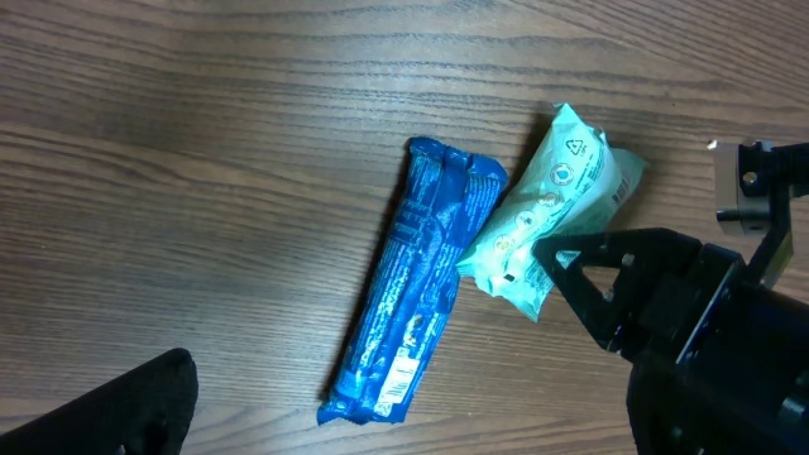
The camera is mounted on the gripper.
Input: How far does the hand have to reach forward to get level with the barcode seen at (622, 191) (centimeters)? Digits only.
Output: 17.1
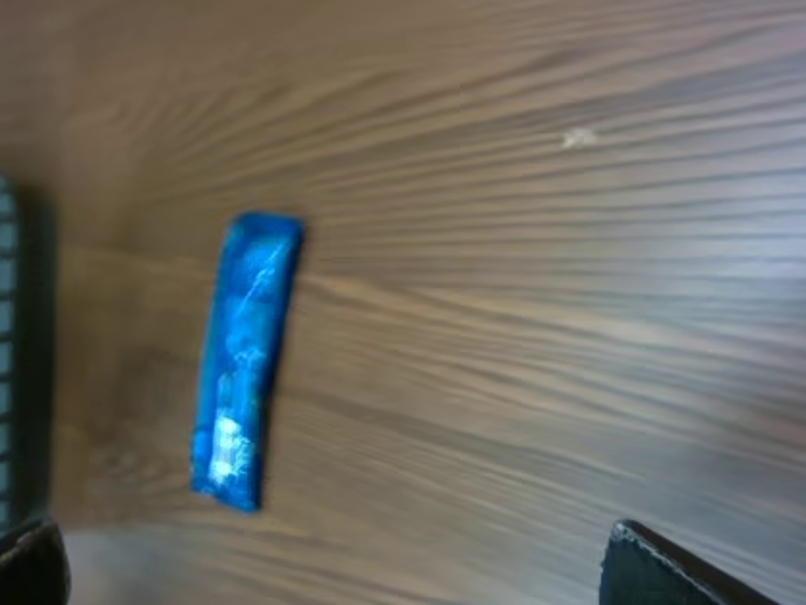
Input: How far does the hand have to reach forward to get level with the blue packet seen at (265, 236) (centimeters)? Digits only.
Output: 30.3
